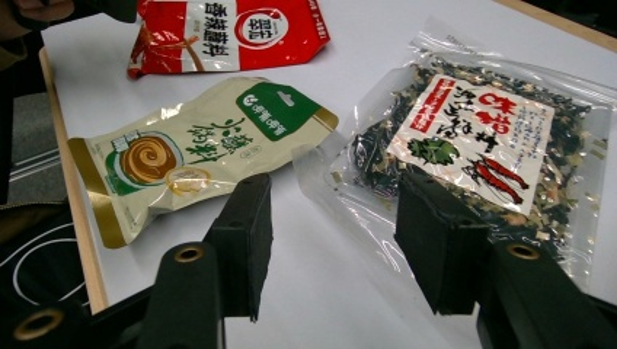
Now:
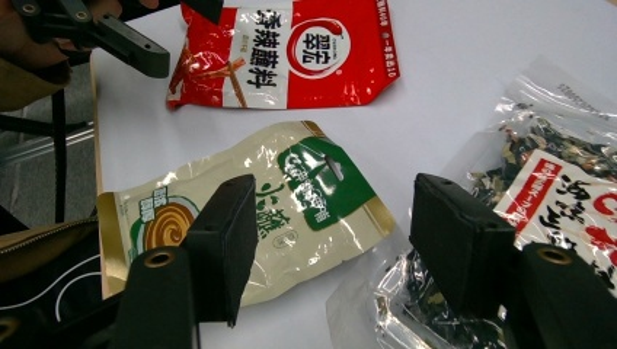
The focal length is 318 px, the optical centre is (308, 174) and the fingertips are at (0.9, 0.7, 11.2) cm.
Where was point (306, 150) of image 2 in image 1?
[260, 91]
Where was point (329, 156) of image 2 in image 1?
[280, 92]
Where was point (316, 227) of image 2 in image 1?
[275, 138]
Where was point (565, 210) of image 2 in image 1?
[461, 104]
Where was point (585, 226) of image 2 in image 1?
[475, 112]
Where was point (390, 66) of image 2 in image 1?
[322, 34]
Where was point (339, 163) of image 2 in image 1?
[289, 94]
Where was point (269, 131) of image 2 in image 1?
[227, 83]
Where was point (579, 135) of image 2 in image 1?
[465, 64]
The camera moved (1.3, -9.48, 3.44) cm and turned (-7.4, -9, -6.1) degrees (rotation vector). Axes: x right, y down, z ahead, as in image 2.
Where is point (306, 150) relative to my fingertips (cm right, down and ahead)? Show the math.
Match in image 1: (260, 91)
Lens distortion: small
With the camera's turn undone = (260, 91) rotated by (7.4, 9, 6.1) degrees = (321, 44)
Shift in y = 44 - 150 = -106 px
Pixels from centre = 44 - 174 = -130 px
Depth = (focal length * move down - pixels from centre * move ahead) / shift = (318 * (-9.48) - (-130) * 3.44) / (-106) = (-3014.64 - (-447.2)) / (-106) = -2567.44 / (-106) = 24.2 cm
Right of the camera = (x - centre x) * depth / focal length = (306 - 308) * 24.2 / 318 = -0.2 cm
Down from the camera = (y - centre y) * depth / focal length = (150 - 174) * 24.2 / 318 = -1.8 cm
Offset = (right, down, depth) - fingertips = (-0.2, -1.8, 24.2) - (0.9, 0.7, 11.2) = (-1.1, -2.5, 13.0) cm
If I closed now, would that point be between the fingertips? no
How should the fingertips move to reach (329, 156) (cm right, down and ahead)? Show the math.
Match in image 1: (280, 92)
Lens distortion: small
With the camera's turn undone = (280, 92) rotated by (7.4, 9, 6.1) degrees = (341, 46)
Shift in y = 46 - 156 = -110 px
Pixels from centre = 46 - 174 = -128 px
Depth = (focal length * move down - pixels from centre * move ahead) / shift = (318 * (-9.48) - (-128) * 3.44) / (-110) = (-3014.64 - (-440.32)) / (-110) = -2574.32 / (-110) = 23.4 cm
Right of the camera = (x - centre x) * depth / focal length = (329 - 308) * 23.4 / 318 = 1.5 cm
Down from the camera = (y - centre y) * depth / focal length = (156 - 174) * 23.4 / 318 = -1.3 cm
Offset = (right, down, depth) - fingertips = (1.5, -1.3, 23.4) - (0.9, 0.7, 11.2) = (0.6, -2.0, 12.2) cm
If I closed now, would that point be between the fingertips? no
